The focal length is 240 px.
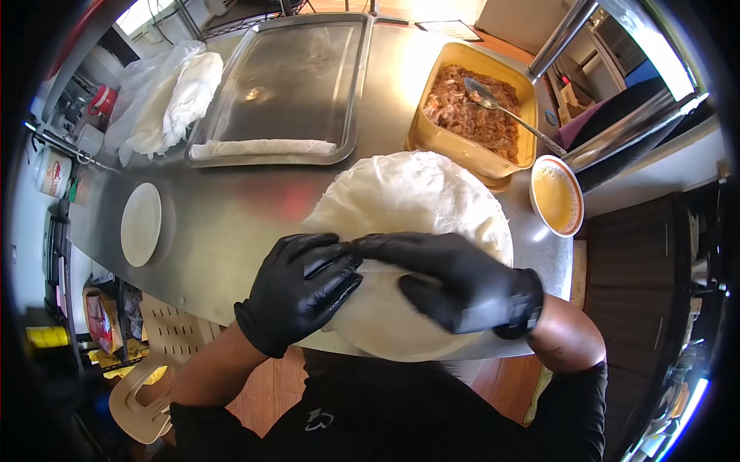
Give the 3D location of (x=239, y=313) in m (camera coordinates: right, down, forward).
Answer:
(-0.136, 0.082, 0.206)

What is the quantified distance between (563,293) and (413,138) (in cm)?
34.4

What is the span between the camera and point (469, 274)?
16.5 cm

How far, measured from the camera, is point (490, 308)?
0.164 m

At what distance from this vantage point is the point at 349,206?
26.5 cm

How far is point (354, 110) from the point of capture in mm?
296

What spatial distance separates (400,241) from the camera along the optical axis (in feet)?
0.631

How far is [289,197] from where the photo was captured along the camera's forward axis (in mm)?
434

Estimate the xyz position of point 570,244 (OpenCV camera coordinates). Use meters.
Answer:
(0.338, 0.019, 0.299)

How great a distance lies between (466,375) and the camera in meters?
0.450

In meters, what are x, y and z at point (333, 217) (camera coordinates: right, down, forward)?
(-0.044, -0.019, 0.263)

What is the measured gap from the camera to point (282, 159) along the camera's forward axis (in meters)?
0.300

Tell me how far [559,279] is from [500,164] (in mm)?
222

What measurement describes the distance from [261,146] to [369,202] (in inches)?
6.74

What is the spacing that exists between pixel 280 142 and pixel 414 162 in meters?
0.177

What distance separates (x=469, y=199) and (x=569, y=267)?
9.42 inches

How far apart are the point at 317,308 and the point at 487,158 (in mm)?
251

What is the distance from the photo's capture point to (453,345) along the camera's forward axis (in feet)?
0.838
